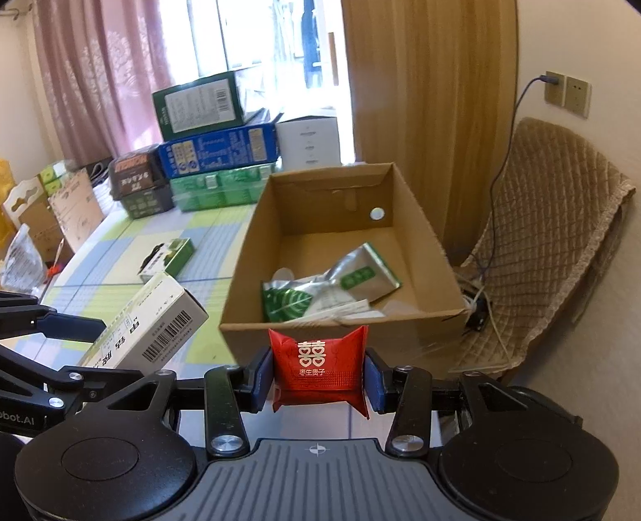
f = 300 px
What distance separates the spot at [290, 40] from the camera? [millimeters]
About 1705 mm.

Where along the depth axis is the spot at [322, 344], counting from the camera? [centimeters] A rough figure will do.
Its depth is about 13 cm.

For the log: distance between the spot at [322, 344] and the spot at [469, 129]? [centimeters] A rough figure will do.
Around 87 cm.

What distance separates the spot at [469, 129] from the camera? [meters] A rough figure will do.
I'd estimate 0.76 m.

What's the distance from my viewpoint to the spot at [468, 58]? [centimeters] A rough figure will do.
Estimated at 63 cm.

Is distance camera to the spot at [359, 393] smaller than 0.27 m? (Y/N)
Y

